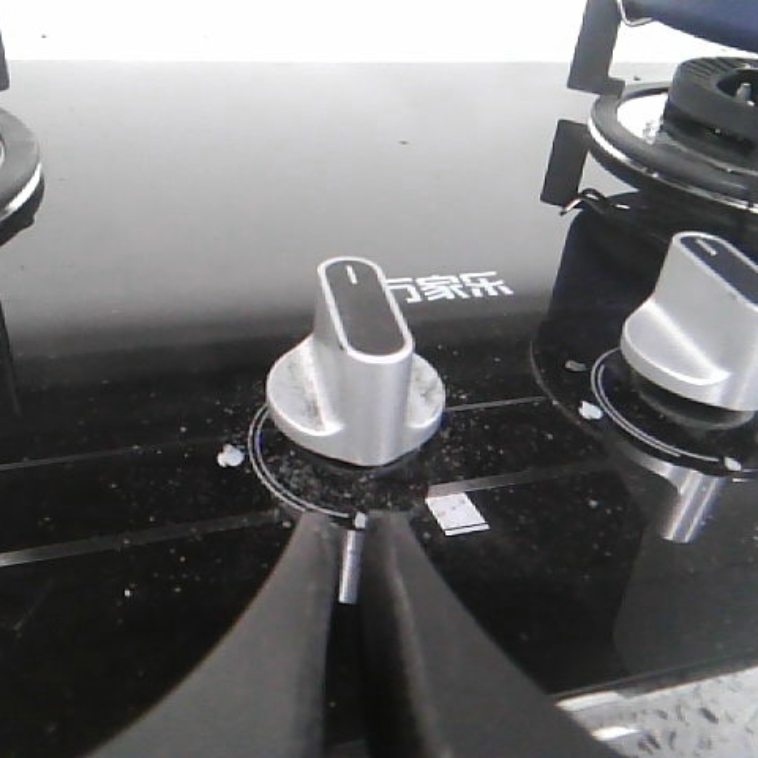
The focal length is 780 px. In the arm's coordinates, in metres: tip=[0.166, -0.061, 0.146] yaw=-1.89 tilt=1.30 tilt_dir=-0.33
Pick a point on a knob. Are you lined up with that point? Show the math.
Knob: pixel (354, 395)
Going straight down, the gripper lands at: (337, 702)
Offset right in the image ≈ 0.002 m
Offset up in the image ≈ 0.053 m
Image right, in the arm's axes = (cos(yaw), sin(yaw)) = (cos(-1.89), sin(-1.89)) = (-0.314, -0.949)
Image up, in the arm's axes = (-sin(yaw), cos(yaw)) = (0.949, -0.314)
Move = offset right * image right + offset up * image up = 0.002 * (-0.314, -0.949) + 0.053 * (0.949, -0.314) = (0.050, -0.019) m
Target = tip + move = (0.166, -0.061) + (0.050, -0.019) = (0.216, -0.080) m
Length of the move = sqrt(0.050^2 + (-0.019)^2) = 0.053 m
Lined up (within 0.02 m)? 0.053 >= 0.02, so no
